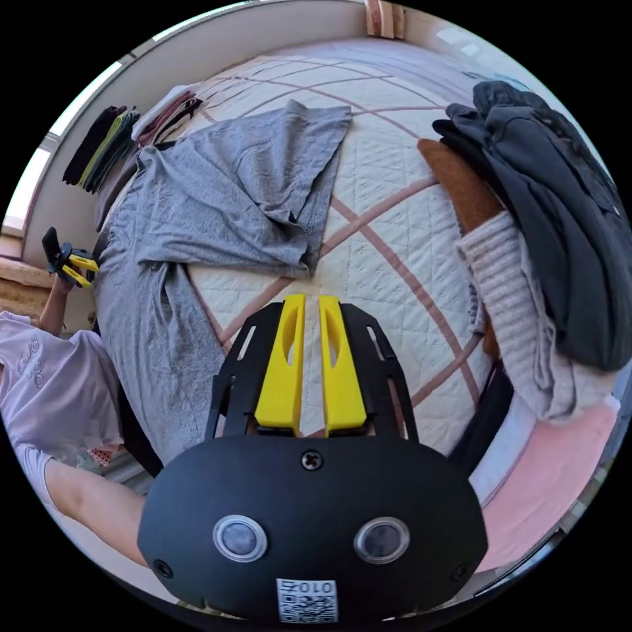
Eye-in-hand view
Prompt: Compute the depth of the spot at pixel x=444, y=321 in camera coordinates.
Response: 5.5 inches

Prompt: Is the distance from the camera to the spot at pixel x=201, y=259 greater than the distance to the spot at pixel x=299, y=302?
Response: yes

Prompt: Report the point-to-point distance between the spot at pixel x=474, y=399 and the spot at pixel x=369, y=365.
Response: 6.2 inches

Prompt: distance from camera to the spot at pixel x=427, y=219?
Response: 5.6 inches

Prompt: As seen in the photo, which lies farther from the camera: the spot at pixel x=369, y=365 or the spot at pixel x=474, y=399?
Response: the spot at pixel x=474, y=399

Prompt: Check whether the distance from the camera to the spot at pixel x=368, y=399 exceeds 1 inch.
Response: yes

